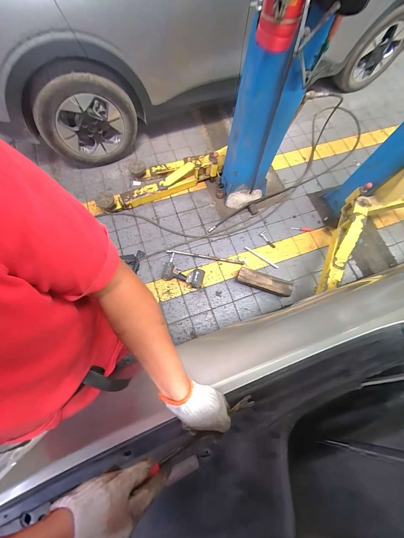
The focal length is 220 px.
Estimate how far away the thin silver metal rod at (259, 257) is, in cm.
156.6
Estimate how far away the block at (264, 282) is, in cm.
145.2
